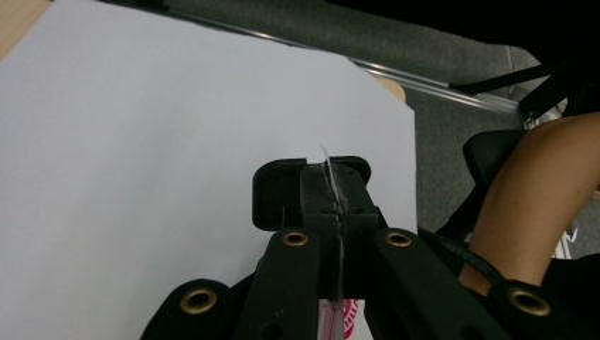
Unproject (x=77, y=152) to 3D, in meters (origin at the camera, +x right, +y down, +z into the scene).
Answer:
(-0.236, -0.019, 0.322)

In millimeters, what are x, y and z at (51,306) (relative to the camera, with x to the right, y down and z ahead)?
(-212, 116, 260)

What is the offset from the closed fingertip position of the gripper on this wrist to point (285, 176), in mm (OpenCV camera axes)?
(-18, -4, 66)

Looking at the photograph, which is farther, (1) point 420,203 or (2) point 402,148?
(1) point 420,203

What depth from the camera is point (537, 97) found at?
1312 mm

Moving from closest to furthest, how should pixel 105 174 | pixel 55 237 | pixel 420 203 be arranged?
pixel 55 237 → pixel 105 174 → pixel 420 203

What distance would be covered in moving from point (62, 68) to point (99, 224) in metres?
0.207

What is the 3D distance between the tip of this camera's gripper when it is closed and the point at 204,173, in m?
0.248

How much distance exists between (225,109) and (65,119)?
0.569 feet

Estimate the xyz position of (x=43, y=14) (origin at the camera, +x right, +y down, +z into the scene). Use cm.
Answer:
(-33.3, -20.1, 39.6)

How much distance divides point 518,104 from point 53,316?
1720 mm

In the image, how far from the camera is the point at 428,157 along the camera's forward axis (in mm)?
1198

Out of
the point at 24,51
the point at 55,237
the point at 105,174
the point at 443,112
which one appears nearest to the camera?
the point at 55,237

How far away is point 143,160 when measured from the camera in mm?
329

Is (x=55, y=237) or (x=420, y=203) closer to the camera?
(x=55, y=237)

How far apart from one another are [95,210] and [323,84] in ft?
0.991

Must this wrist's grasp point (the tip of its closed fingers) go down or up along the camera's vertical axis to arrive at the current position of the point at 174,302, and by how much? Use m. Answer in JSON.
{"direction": "down", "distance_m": 0.017}

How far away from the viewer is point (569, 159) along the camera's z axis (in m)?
0.317

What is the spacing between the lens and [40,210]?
29.2cm

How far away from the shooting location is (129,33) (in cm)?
40.3

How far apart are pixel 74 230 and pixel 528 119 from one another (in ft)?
5.483

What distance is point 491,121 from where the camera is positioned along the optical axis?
1340 mm

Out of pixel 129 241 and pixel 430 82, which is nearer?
pixel 129 241

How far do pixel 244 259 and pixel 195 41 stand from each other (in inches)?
11.71

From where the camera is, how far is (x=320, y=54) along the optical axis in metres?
0.438

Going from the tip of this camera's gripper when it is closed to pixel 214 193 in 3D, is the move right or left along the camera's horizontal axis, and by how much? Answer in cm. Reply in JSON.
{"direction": "left", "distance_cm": 10.0}

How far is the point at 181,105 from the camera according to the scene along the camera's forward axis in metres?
0.367
